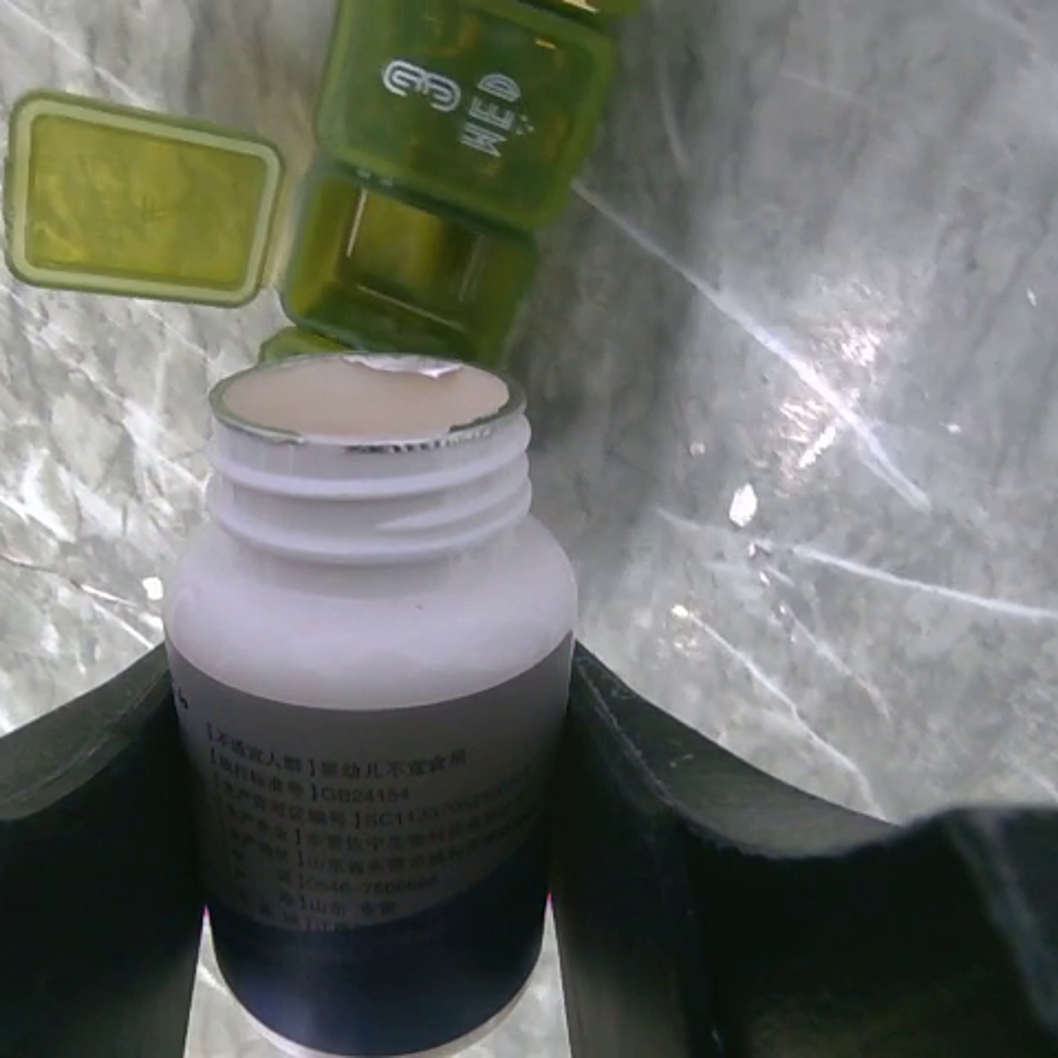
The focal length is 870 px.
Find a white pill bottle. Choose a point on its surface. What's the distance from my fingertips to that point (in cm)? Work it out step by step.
Where the fingertips would meet: pixel (390, 637), depth ≈ 14.9 cm
White pill bottle: pixel (371, 594), depth ≈ 8.7 cm
Forward = object depth - fingertip depth = 8.7 - 14.9 = -6.2 cm
Right of the fingertips ≈ 0.1 cm
Down from the fingertips ≈ -1.2 cm
Straight-line distance = sqrt(forward^2 + right^2 + down^2) = sqrt((-6.2)^2 + 0.1^2 + (-1.2)^2) = 6.3 cm
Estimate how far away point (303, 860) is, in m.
0.095
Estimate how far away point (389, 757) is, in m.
0.088
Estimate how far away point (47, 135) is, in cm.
12.2
